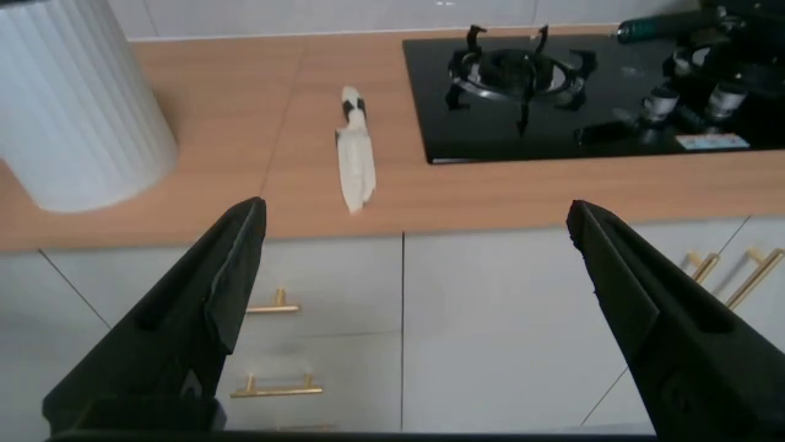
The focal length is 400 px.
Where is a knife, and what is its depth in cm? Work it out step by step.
Pixel: (356, 165)
Opposite edges: (337, 151), (372, 147)
Size in the image = √((372 − 337)² + (151 − 147)²) = 35 px
Real size ≈ 3.9 cm
Distance = focal length × real size ÷ size in the image = 400 × 3.9 ÷ 35 = 44.6 cm
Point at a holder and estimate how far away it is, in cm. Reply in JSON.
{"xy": [75, 111], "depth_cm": 37.0}
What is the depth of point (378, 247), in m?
0.434
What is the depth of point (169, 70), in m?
0.622
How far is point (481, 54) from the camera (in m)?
0.631
